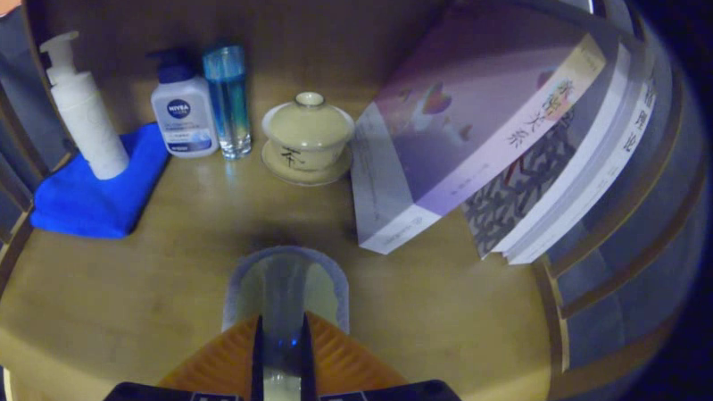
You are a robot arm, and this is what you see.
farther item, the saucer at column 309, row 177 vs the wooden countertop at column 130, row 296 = The saucer.
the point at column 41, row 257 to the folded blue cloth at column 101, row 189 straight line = 0.10 meters.
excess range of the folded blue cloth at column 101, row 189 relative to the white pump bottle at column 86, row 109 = 0.03 meters.
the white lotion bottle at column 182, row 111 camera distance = 0.21 meters.
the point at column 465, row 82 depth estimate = 0.17 meters.
